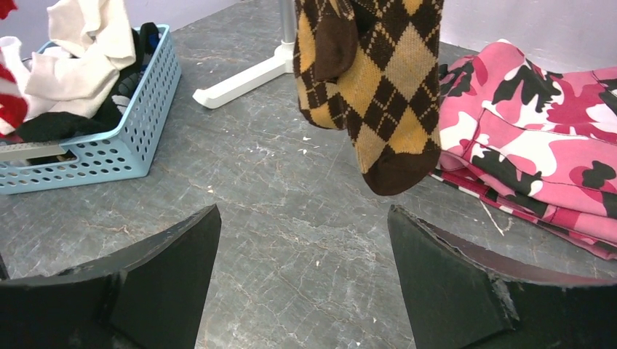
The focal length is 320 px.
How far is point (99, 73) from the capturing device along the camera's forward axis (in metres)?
0.403

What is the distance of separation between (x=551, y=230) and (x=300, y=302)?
9.96 inches

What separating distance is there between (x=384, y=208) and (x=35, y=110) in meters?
0.435

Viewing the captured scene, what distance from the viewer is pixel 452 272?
8.4 centimetres

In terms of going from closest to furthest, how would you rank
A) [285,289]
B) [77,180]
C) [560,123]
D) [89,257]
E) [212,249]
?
1. [212,249]
2. [285,289]
3. [89,257]
4. [560,123]
5. [77,180]

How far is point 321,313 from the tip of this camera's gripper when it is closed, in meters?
0.166

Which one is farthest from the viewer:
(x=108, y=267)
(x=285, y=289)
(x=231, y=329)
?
(x=285, y=289)

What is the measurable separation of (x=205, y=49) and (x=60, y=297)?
2.211 ft

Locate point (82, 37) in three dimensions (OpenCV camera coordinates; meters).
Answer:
(-0.296, -0.183, 0.411)

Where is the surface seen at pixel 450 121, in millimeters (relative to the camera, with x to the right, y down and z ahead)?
(161, -61, 352)

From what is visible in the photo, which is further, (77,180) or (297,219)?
(77,180)

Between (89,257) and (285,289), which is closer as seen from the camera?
(285,289)

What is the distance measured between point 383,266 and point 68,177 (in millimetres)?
392

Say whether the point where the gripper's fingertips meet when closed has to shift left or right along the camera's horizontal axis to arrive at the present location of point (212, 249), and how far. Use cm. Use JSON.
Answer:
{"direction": "left", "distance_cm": 3.9}

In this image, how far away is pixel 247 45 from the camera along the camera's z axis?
63.7cm

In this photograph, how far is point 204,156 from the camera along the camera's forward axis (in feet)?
1.400

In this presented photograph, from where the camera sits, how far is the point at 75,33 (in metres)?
0.427

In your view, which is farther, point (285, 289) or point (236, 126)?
point (236, 126)

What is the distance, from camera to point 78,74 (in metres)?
0.402

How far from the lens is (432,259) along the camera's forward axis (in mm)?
96

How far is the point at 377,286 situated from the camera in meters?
0.288

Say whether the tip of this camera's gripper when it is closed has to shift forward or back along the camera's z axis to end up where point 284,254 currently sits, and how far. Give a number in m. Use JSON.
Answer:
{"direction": "forward", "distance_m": 0.169}

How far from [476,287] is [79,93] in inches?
18.59

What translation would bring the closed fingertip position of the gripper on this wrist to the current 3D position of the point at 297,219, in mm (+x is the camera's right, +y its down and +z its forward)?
(-9, 32, 196)

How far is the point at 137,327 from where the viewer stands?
3.00 inches

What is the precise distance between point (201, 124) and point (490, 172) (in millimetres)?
385

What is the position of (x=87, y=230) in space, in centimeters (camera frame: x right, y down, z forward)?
(-25.3, 6.4, 35.9)
